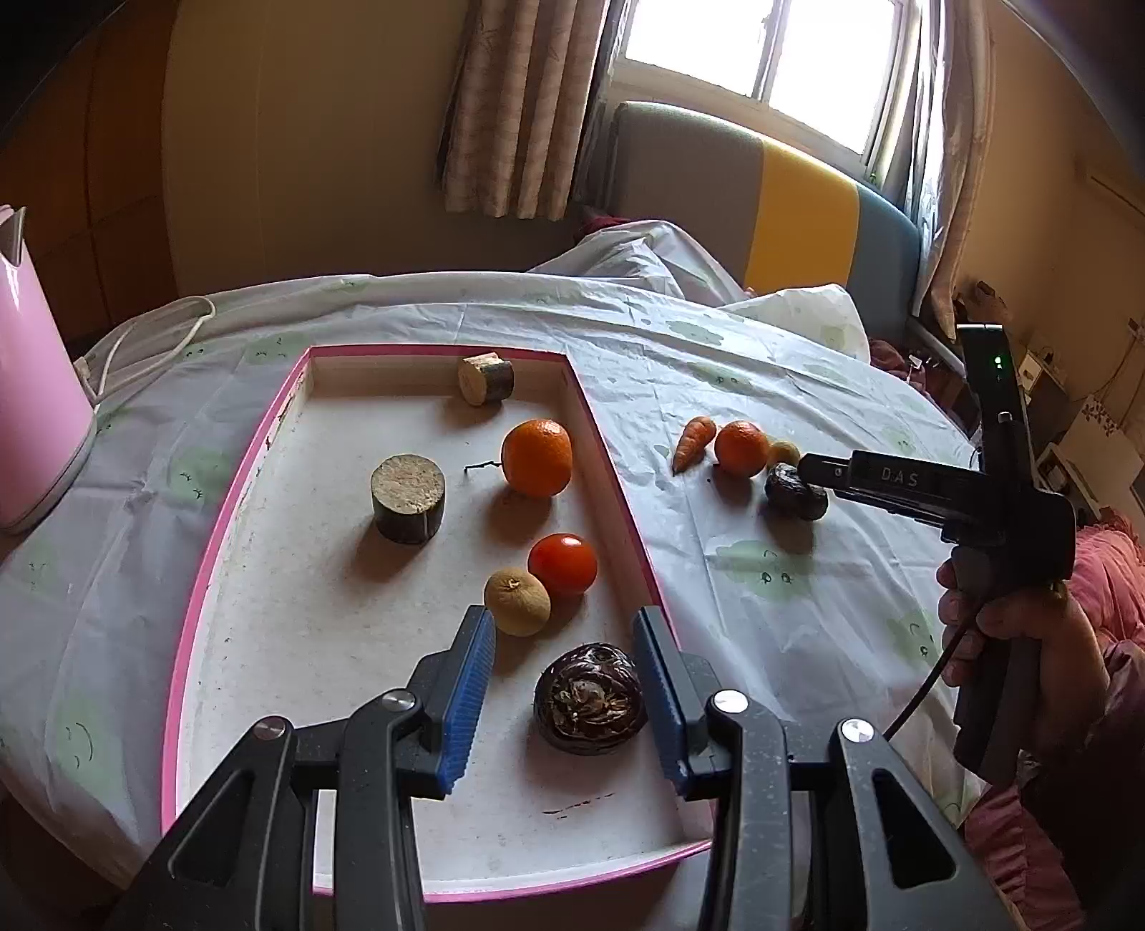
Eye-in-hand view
(1) Which object has the greater depth, the padded headboard at pixel [777, 215] or the orange at pixel [538, 447]? Tell me briefly.
Solution: The farther one is the padded headboard.
(2) what is distance of the pink-rimmed tray at pixel [312, 615] to the camera
Give it in m. Tell me briefly.
Solution: I'd estimate 0.161 m.
(3) Would a ruler show the orange at pixel [538, 447] as wider than 0.07 m? True or false?
Solution: False.
